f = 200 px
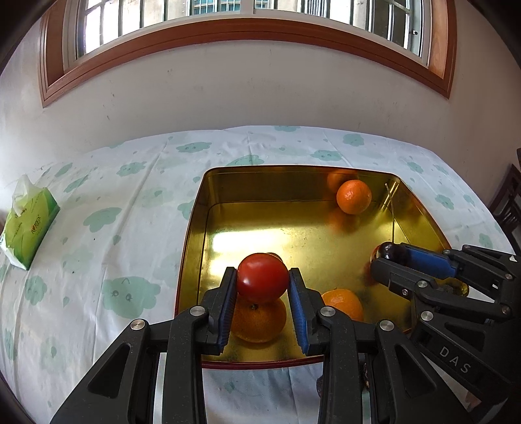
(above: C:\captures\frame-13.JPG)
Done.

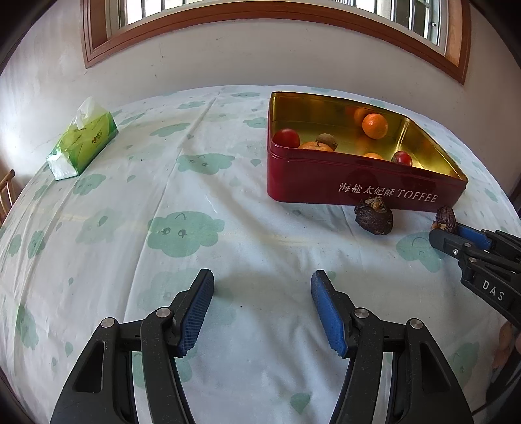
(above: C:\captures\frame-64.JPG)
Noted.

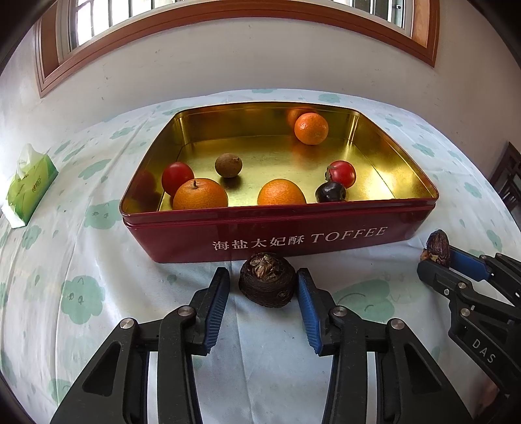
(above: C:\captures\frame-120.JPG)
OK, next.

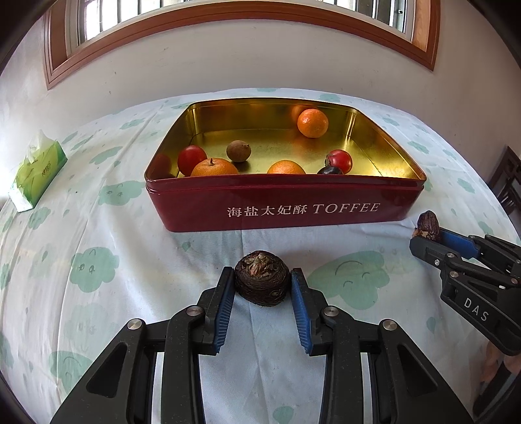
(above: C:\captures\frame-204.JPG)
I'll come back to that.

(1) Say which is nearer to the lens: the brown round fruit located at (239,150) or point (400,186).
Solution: point (400,186)
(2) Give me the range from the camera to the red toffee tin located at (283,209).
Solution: ~14.0 cm
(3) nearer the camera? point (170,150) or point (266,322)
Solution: point (266,322)
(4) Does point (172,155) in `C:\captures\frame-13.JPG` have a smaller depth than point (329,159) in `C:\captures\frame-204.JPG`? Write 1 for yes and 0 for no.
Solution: 0
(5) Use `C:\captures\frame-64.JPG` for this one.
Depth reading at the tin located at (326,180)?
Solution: ~15.0 cm
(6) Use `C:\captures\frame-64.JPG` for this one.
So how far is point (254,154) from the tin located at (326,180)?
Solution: ~10.0 cm
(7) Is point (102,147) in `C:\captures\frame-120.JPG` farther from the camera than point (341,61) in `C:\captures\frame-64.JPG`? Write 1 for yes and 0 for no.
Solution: 0
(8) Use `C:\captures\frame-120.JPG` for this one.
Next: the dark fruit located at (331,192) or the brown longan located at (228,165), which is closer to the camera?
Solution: the dark fruit
